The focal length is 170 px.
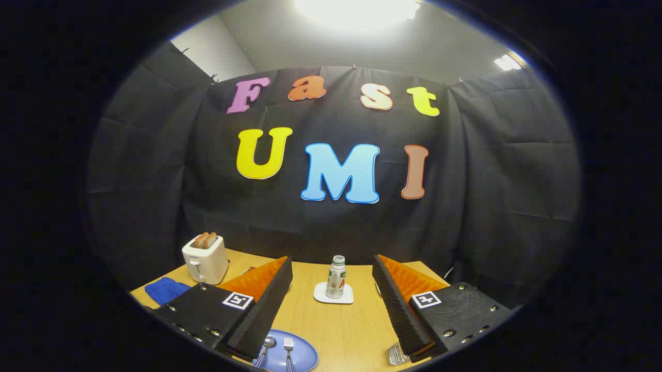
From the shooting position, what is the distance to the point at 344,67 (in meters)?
0.708

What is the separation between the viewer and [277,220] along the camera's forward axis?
76.7 cm

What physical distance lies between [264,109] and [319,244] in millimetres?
836

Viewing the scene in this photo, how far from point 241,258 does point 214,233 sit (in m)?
0.245

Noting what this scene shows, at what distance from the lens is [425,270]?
625mm

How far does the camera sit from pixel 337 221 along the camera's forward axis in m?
0.762

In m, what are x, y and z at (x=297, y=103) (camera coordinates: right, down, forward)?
(-0.190, -0.519, 0.728)

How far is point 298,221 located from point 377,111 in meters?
0.724

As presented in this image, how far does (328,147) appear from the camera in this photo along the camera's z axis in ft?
2.436

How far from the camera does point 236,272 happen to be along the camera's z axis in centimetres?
56.2

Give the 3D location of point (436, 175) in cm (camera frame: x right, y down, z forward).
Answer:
(50.5, -10.0, 73.9)

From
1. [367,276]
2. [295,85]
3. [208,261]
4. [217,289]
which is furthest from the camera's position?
[295,85]

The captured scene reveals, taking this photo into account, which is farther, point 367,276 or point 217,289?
point 367,276

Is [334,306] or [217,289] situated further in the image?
[334,306]

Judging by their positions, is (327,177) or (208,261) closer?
(208,261)

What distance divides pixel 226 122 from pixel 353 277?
112.1 centimetres

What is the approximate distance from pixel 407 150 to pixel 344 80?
546 millimetres

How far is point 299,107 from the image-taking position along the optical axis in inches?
28.74

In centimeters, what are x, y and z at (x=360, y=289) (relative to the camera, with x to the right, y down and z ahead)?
(9.3, 41.7, 53.4)

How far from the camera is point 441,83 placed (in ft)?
2.269

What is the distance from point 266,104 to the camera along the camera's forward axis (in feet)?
2.395

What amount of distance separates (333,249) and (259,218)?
1.321 feet

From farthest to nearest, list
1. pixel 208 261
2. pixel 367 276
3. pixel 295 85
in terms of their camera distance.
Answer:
1. pixel 295 85
2. pixel 367 276
3. pixel 208 261
